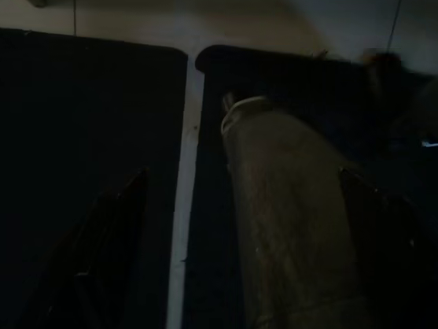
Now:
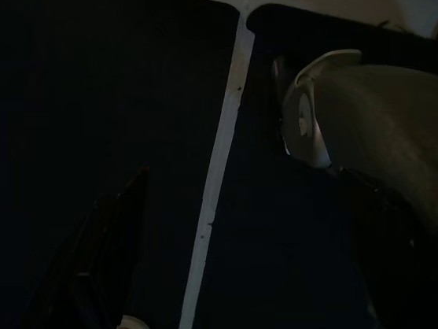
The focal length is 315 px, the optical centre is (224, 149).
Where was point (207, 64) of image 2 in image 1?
[162, 106]
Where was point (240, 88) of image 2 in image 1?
[196, 126]
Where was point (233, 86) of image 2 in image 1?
[190, 125]
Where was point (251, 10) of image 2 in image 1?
[198, 52]
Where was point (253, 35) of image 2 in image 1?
[203, 74]
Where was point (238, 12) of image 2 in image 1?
[186, 55]
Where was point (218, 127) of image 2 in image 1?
[179, 164]
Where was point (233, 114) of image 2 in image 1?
[192, 150]
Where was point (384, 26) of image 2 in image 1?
[321, 56]
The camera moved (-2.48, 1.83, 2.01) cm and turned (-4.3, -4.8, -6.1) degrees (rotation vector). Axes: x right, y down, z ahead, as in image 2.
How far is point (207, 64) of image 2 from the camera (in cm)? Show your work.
Same point in image 1: (162, 106)
Lens distortion: small
Without the rotation = (162, 106) rotated by (4.3, 4.8, 6.1) degrees = (194, 77)
Shift in x = 194 - 207 = -13 px
Pixels from centre = 194 - 224 = -30 px
Depth = (focal length * move right - pixels from centre * move ahead) / shift = (315 * (-2.48) - (-30) * 2.01) / (-13) = (-781.2 - (-60.3)) / (-13) = -720.9 / (-13) = 55.5 cm
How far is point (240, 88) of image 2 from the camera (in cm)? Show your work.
Same point in image 1: (196, 126)
Lens distortion: small
Without the rotation = (196, 126) rotated by (4.3, 4.8, 6.1) degrees = (226, 101)
Shift in x = 226 - 240 = -14 px
Pixels from centre = 226 - 224 = 2 px
Depth = (focal length * move right - pixels from centre * move ahead) / shift = (315 * (-2.48) - 2 * 2.01) / (-14) = (-781.2 - 4.02) / (-14) = -785.22 / (-14) = 56.1 cm
